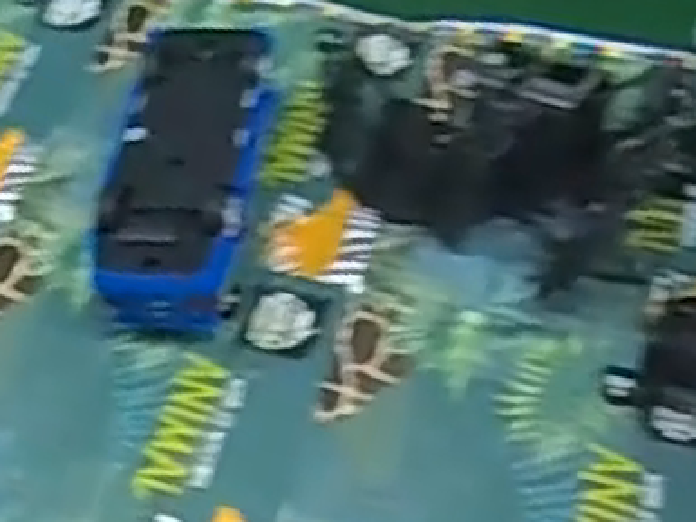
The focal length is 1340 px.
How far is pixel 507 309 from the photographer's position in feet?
1.603

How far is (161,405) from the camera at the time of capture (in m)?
0.460

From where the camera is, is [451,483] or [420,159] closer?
[451,483]

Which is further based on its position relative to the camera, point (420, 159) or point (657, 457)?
point (420, 159)

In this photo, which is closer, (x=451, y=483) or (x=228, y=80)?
(x=451, y=483)

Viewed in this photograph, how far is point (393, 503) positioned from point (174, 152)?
14.8cm

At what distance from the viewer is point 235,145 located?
1.578ft

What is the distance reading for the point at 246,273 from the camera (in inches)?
19.48

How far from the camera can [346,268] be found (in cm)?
50.2

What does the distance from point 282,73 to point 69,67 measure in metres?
0.093

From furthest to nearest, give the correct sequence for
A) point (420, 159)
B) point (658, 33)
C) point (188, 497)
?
point (658, 33)
point (420, 159)
point (188, 497)

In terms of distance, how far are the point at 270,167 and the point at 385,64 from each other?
7.6cm

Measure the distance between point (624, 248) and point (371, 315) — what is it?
9.9 centimetres

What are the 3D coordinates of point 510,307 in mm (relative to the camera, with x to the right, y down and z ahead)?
(58, 17, 489)

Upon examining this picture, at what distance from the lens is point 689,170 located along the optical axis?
0.506 m

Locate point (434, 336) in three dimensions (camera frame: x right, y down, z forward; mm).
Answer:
(30, 27, 480)

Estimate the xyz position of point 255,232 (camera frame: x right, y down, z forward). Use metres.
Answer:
(-0.035, -0.011, 0.507)

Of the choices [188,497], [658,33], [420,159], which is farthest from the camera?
[658,33]

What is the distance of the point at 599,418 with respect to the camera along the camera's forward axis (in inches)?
18.05

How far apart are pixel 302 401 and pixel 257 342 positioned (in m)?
0.030

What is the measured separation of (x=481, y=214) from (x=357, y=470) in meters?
0.110

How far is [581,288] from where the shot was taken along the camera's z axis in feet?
1.636

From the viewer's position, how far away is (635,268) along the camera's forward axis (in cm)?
50.7
